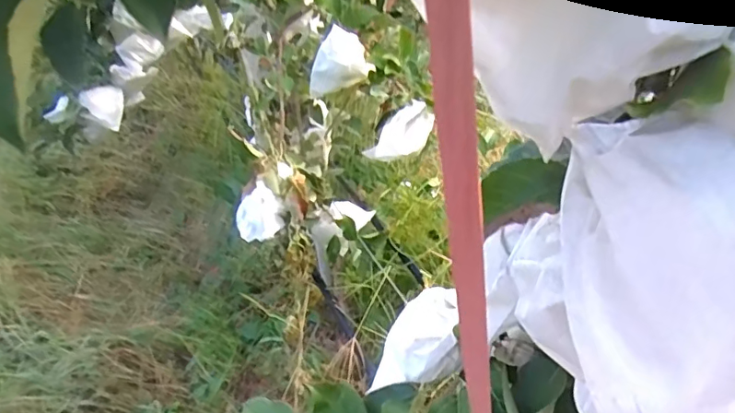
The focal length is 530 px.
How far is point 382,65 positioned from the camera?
2.922 feet

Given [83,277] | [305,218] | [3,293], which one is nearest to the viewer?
[305,218]

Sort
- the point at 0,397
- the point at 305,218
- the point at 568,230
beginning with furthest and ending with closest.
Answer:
the point at 0,397 → the point at 305,218 → the point at 568,230

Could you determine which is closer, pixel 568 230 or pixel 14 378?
pixel 568 230

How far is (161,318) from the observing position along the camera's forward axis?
165.9 centimetres

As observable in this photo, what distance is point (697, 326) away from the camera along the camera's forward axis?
0.202 m

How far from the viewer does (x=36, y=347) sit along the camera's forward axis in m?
1.419

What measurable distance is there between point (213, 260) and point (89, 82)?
0.652m

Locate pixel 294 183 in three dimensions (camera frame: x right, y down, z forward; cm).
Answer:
(-13.4, -4.1, 96.8)

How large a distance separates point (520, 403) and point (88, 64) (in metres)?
1.552

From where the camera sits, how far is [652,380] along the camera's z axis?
0.683 ft

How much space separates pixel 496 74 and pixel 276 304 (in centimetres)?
123.0

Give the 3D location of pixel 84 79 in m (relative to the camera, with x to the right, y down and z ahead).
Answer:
(-0.831, -0.372, 1.548)

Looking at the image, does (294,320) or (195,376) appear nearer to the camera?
(294,320)

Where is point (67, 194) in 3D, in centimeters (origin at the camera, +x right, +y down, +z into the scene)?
(-122.7, -5.1, 215.9)

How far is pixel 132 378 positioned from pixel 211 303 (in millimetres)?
287

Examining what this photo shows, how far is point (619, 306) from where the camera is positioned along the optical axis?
0.708 ft

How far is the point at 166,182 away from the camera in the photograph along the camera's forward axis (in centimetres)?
214.2

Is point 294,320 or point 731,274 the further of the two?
point 294,320

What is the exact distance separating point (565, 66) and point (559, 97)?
1.4 centimetres

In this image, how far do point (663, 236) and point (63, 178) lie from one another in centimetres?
246.6

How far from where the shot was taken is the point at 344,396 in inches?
19.92

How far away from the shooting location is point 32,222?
1.875 m
